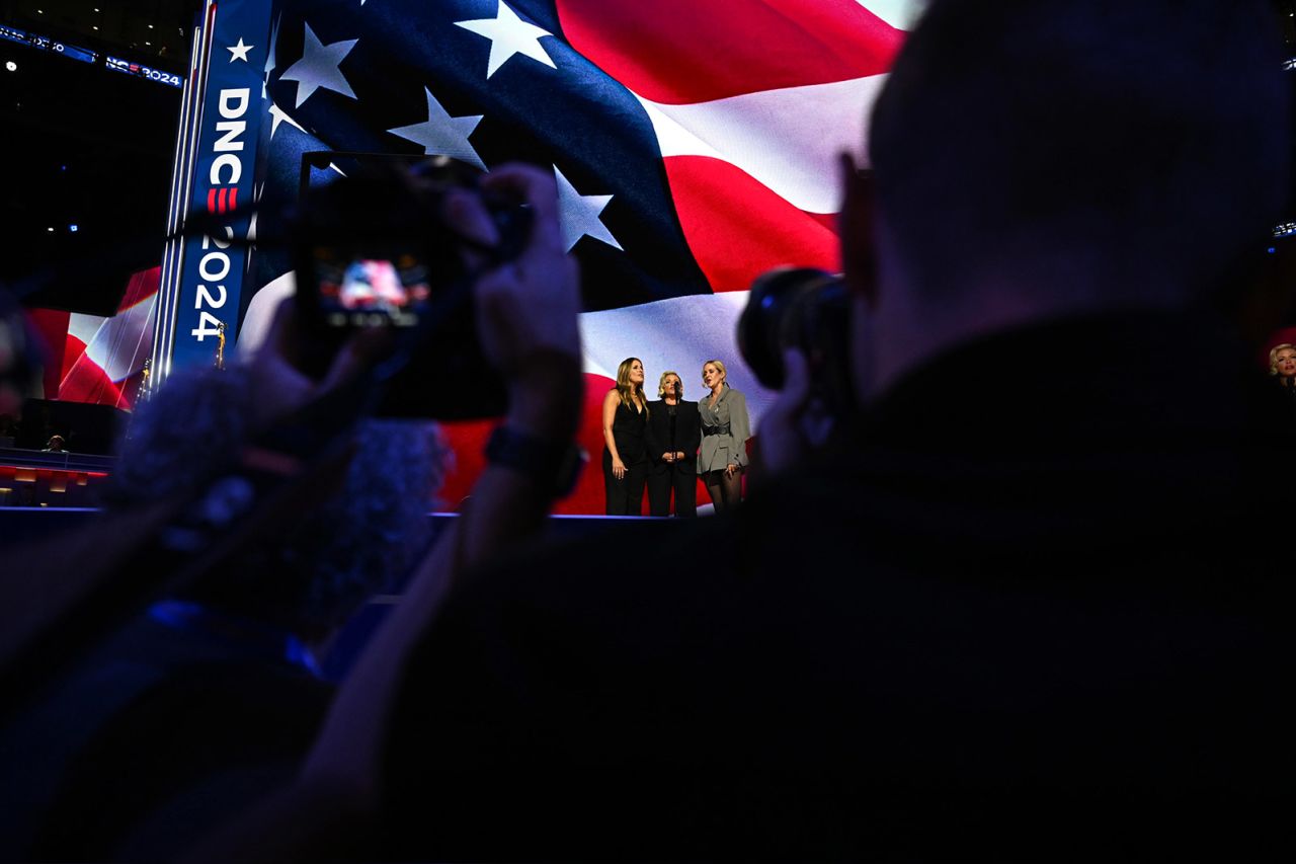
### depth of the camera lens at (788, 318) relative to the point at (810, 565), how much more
about 31.9 centimetres

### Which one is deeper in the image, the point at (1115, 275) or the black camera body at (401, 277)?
the black camera body at (401, 277)

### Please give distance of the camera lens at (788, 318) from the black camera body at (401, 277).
about 32.0 centimetres

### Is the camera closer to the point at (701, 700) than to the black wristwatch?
yes

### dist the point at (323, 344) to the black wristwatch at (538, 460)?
about 15.0 centimetres

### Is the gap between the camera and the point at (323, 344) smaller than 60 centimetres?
no

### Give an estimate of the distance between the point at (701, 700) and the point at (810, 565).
about 8.5 centimetres

